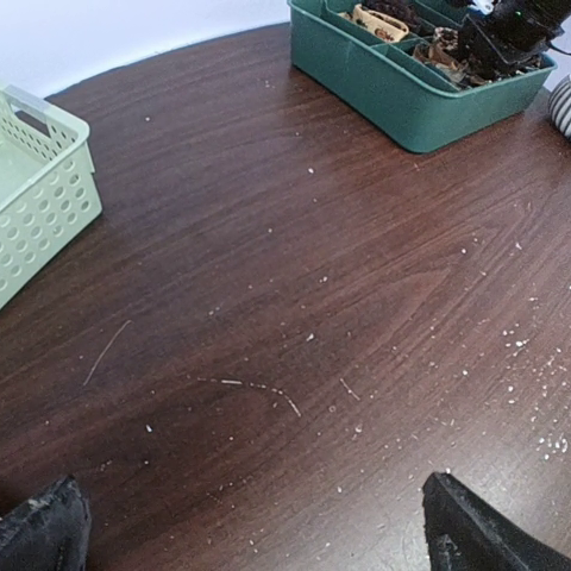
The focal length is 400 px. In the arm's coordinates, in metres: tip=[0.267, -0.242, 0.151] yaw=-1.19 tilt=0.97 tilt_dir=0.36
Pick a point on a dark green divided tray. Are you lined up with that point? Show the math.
Dark green divided tray: pixel (425, 113)
Going straight down, the gripper lands at: (248, 505)
Offset right in the picture ≈ 0.157 m
Offset up in the picture ≈ 0.301 m
Picture right, in the arm's axes = (cos(yaw), sin(yaw)) = (cos(-1.19), sin(-1.19)) = (0.372, -0.928)
Picture up, in the arm's axes = (-sin(yaw), cos(yaw)) = (0.928, 0.372)
Move = offset right × picture right + offset up × picture up = 0.157 × (0.372, -0.928) + 0.301 × (0.928, 0.372) = (0.338, -0.034) m
New position = tip + move = (0.267, -0.242) + (0.338, -0.034) = (0.605, -0.276) m
Distance to move = √(0.338² + (-0.034)²) = 0.340 m
Lined up (within 0.02 m)? 0.340 ≥ 0.02, so no
